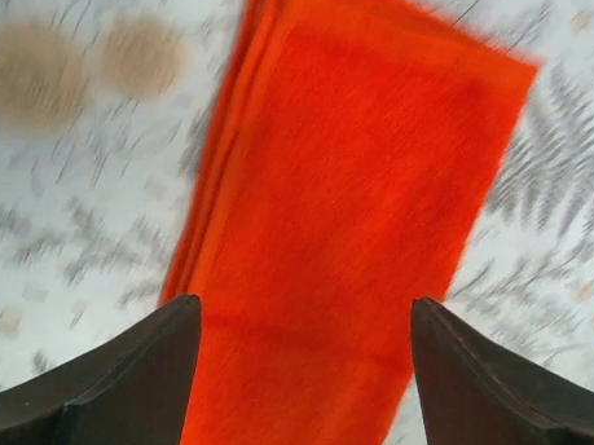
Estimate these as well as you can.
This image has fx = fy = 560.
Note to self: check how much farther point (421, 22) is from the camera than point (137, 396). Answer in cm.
14.5 cm
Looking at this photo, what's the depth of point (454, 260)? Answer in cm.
28.1 cm
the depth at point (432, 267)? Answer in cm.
27.3 cm
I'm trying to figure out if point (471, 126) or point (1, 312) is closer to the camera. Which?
point (1, 312)
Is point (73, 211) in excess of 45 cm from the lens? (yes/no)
no
